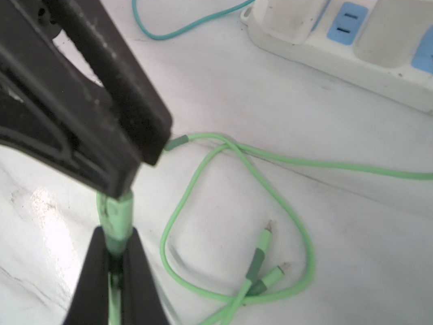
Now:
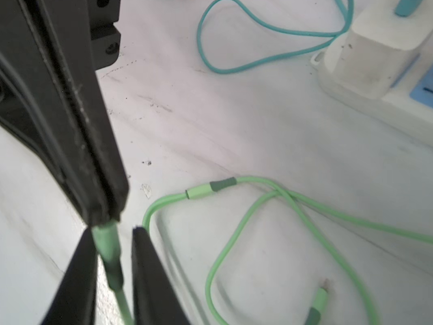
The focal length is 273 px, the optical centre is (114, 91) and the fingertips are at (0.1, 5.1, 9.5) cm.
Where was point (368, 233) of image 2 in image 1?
[305, 170]
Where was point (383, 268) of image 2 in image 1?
[315, 199]
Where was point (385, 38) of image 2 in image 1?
out of view
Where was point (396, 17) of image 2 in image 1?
out of view
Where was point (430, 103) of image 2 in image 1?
[343, 41]
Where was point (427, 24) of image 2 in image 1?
out of view
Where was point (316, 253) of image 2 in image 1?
[261, 198]
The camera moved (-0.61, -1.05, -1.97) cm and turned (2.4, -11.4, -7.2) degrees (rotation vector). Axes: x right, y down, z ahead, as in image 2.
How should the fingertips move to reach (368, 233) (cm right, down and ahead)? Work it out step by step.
In image 1: (305, 170)
Lens distortion: small
Corrected for the turn = (305, 170) rotated by (-2.4, 11.4, 7.2) degrees = (389, 231)
Parallax in x = 389 − 368 = 21 px
Pixels from centre = 389 − 114 = 275 px
Depth = (focal length × move right − pixels from centre × move ahead) / parallax = (273 × (-0.61) − 275 × (-1.97)) / 21 = (-166.53 − (-541.75)) / 21 = 375.22 / 21 = 17.9 cm
Right of the camera ≈ 16.7 cm
Down from the camera ≈ 8.7 cm
From the fingertips = (right, down, depth) − fingertips = (16.7, 8.7, 17.9) − (0.1, 5.1, 9.5) = (16.6, 3.6, 8.4) cm
Between the fingers? no
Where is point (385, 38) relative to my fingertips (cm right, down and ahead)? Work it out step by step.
In image 1: out of view, so can't triangulate
Depth ≈ 15.5 cm
Right of the camera ≈ 15.5 cm
Down from the camera ≈ -2.8 cm
From the fingertips = (right, down, depth) − fingertips = (15.5, -2.8, 15.5) − (0.1, 5.1, 9.5) = (15.4, -7.9, 6.0) cm
Between the fingers? no
